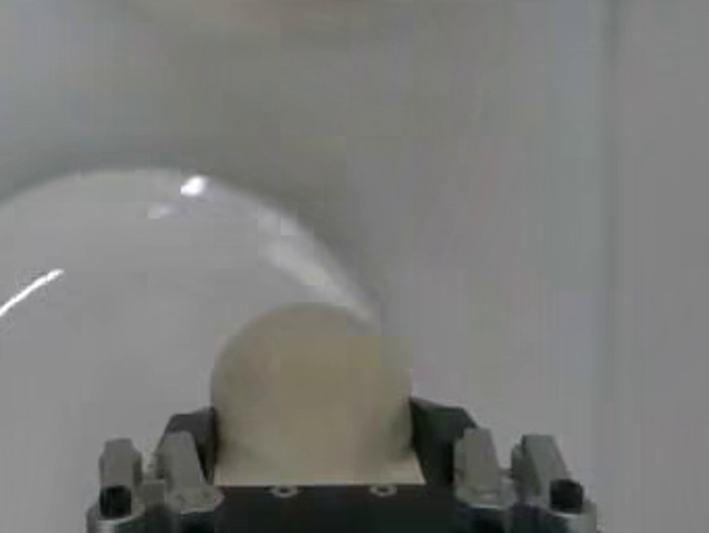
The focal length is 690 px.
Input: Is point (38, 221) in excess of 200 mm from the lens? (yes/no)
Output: yes
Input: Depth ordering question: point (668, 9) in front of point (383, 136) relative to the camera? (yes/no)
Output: no
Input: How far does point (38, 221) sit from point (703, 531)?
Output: 492 mm
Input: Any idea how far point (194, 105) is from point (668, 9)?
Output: 373 mm
